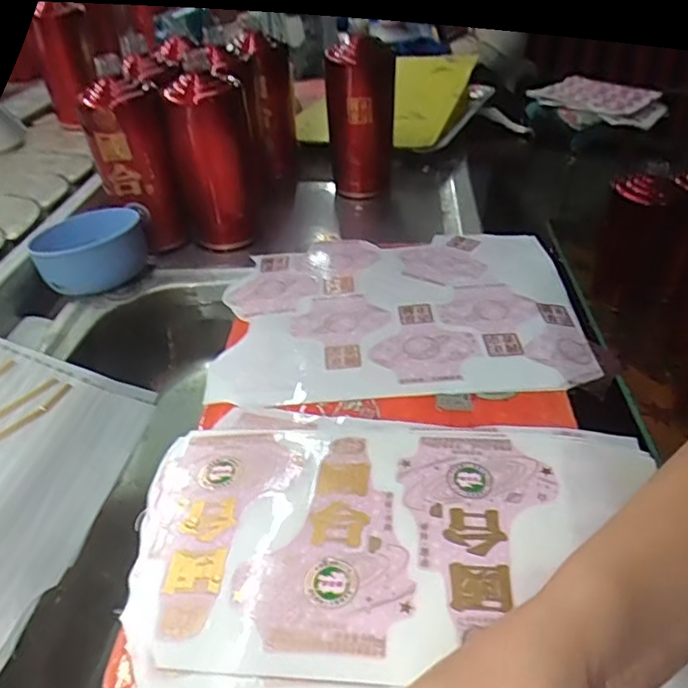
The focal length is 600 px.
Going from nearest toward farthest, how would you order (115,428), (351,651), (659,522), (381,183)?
1. (659,522)
2. (351,651)
3. (115,428)
4. (381,183)

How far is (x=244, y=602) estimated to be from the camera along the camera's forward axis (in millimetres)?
319

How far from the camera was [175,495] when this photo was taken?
0.383 metres

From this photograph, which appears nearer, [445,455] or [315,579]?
[315,579]

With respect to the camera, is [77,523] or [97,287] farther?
[97,287]

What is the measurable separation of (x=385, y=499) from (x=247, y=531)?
85 mm

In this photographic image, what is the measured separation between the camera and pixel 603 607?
0.220m

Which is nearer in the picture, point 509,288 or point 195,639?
point 195,639

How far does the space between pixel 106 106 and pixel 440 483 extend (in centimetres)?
43.3

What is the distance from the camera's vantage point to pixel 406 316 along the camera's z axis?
51.9 centimetres

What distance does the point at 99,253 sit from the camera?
0.550 metres

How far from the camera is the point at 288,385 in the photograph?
46.4 cm

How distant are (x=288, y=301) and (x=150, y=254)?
0.585 feet

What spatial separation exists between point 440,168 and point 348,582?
52.8 cm

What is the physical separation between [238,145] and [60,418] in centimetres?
30.7

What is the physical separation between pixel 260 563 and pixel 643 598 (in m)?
0.195

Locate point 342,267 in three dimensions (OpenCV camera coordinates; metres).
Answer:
(-0.001, -0.075, 0.585)

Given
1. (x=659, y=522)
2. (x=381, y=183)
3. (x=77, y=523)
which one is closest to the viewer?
(x=659, y=522)

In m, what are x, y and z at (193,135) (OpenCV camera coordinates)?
(-0.142, -0.196, 0.560)

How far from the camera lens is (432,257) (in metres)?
0.580

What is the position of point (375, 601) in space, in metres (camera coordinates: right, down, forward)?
(0.017, 0.136, 0.315)

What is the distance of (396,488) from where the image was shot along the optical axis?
14.70 inches

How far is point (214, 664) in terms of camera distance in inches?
11.59
